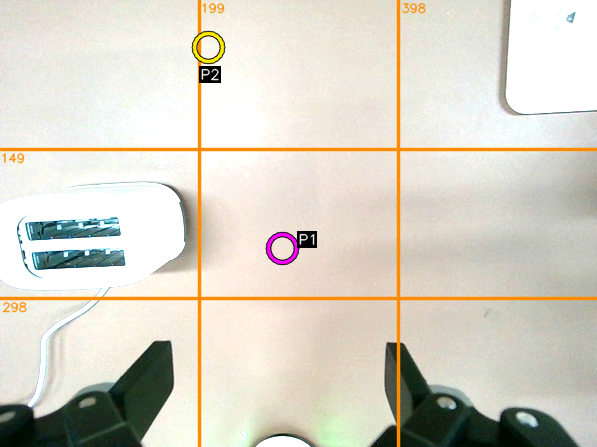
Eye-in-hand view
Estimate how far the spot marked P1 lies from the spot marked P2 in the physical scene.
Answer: Looks like 354mm.
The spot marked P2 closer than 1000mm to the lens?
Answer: yes
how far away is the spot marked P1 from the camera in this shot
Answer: Close to 642mm.
